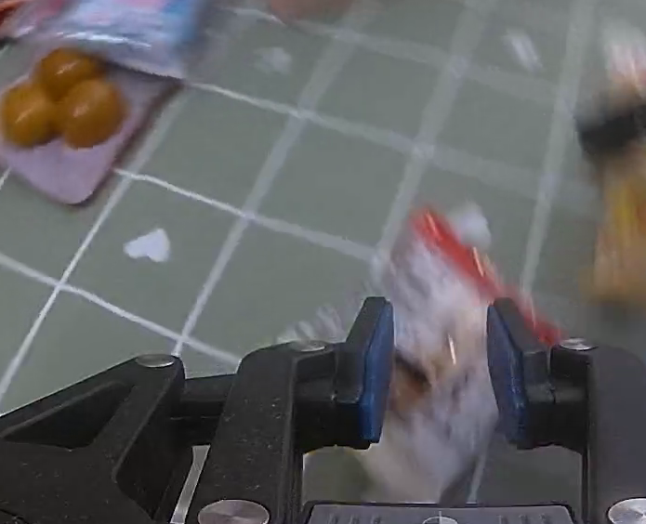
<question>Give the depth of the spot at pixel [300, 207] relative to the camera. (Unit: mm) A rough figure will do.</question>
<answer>approximately 242mm</answer>
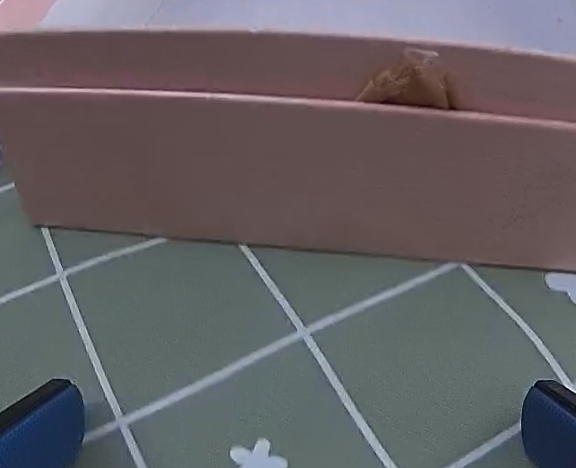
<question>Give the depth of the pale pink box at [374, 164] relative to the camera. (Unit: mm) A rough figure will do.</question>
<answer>approximately 159mm</answer>
